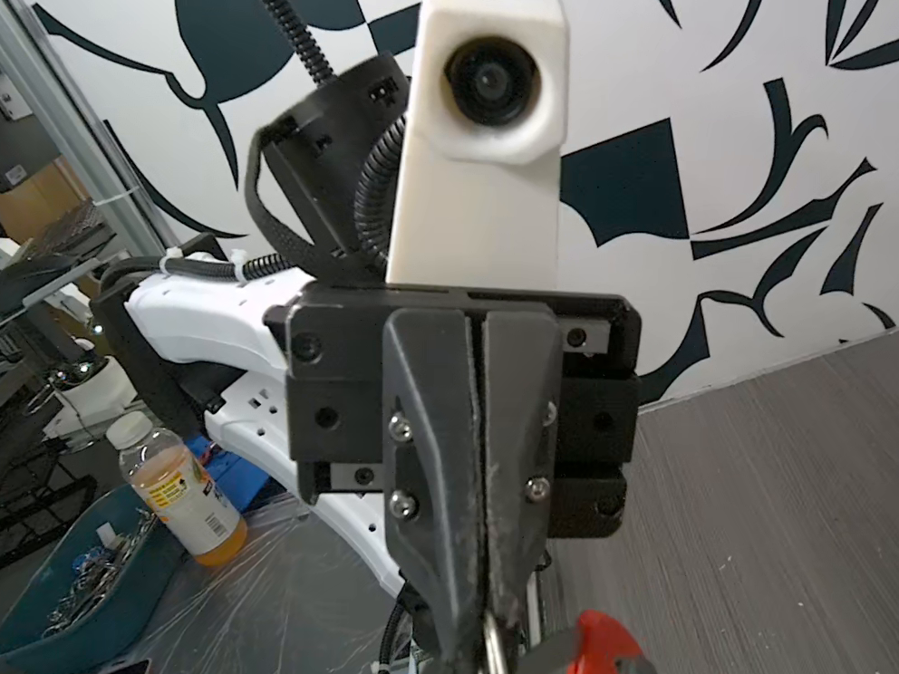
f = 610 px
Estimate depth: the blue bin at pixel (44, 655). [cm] roughly 62.7cm
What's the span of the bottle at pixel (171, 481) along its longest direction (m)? roughly 0.201m
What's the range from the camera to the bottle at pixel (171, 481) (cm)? roughly 68.5cm
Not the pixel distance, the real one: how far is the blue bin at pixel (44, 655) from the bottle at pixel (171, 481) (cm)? roughly 19.2cm
